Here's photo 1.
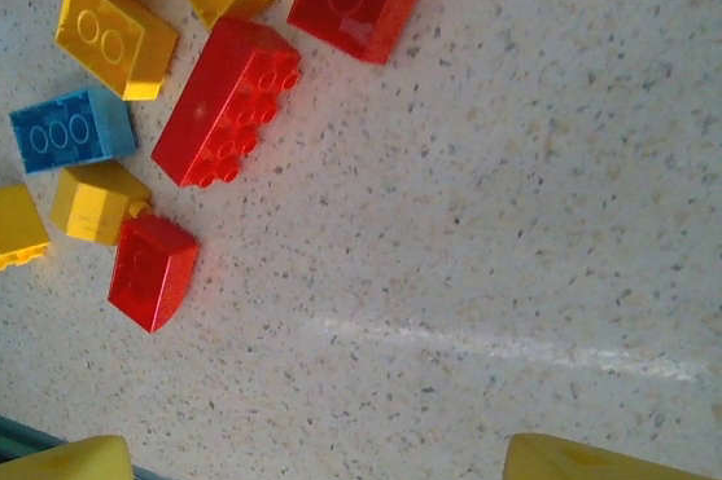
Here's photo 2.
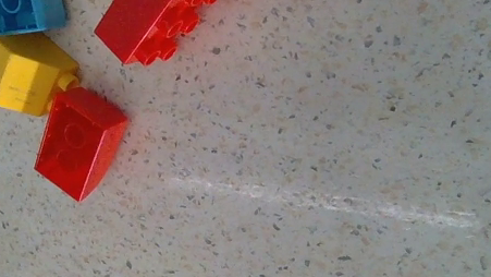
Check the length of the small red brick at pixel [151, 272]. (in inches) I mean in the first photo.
That's around 2.1 in.

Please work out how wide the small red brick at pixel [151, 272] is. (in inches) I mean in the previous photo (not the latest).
My estimate is 1.4 in.

